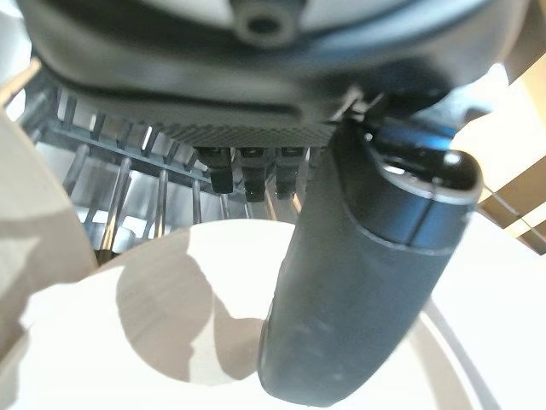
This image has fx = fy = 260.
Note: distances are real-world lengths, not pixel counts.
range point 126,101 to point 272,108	31 mm
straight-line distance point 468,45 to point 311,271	52 mm
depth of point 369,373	73 mm
